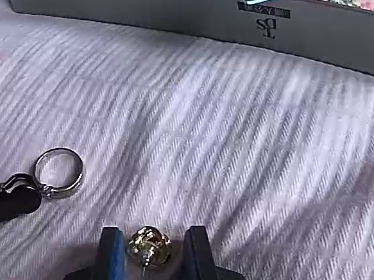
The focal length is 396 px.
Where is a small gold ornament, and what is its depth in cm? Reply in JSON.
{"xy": [148, 246], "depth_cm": 11.4}
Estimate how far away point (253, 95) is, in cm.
14.4
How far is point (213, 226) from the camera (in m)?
0.115
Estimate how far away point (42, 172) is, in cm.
14.3
